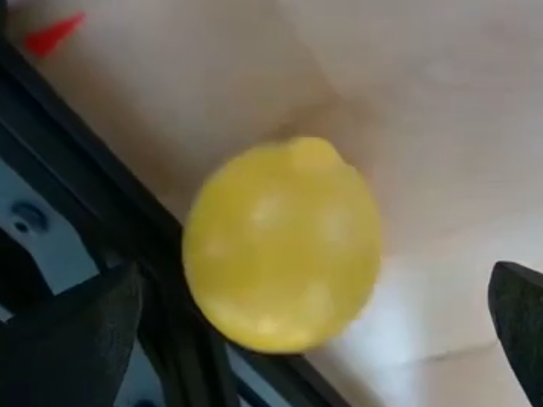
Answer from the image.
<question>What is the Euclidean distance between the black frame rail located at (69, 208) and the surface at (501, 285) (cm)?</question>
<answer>~9.0 cm</answer>
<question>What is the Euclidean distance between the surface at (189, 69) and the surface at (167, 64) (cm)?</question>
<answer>~0.5 cm</answer>
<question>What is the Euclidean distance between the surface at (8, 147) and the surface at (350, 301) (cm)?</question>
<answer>~7.9 cm</answer>
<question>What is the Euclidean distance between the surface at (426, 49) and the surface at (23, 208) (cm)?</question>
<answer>~9.4 cm</answer>
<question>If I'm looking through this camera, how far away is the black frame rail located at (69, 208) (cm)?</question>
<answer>That's 11.0 cm.</answer>
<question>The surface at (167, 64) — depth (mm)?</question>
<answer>That's 112 mm.</answer>
